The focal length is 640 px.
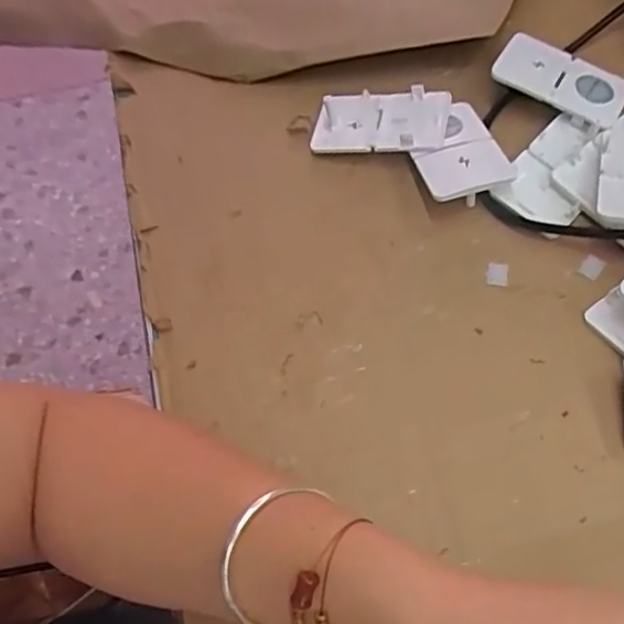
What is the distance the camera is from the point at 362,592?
0.678 ft

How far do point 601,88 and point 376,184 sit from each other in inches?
6.45

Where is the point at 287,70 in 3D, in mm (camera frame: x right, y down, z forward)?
(-12, -160, 476)

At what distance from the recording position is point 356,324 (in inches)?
14.48

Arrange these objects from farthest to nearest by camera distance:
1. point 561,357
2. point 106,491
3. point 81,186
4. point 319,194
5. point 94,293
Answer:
point 81,186, point 94,293, point 319,194, point 561,357, point 106,491

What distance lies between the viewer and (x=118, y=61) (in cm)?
51.4

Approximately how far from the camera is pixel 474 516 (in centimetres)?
30.2

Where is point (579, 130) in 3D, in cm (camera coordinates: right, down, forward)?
(17.4, -11.4, 41.4)

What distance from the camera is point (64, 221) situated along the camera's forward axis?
1.58 m

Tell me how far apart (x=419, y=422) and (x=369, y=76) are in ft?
0.84

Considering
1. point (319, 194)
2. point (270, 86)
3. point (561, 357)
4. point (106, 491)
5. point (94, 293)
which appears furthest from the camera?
point (94, 293)

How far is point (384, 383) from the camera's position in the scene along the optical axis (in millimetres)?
348

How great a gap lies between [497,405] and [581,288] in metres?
0.09

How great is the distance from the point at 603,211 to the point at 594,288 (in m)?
0.04

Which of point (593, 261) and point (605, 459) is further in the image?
point (593, 261)

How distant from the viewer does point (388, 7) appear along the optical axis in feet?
1.89

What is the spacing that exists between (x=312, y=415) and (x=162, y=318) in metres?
0.10

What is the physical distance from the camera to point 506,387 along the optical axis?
33.5 centimetres

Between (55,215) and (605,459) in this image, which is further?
(55,215)

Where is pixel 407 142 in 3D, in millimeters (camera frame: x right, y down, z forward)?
(62, -101, 414)

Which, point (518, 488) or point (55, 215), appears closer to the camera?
point (518, 488)

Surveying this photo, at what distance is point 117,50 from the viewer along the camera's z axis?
0.52 meters

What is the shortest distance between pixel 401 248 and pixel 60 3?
1.148 feet
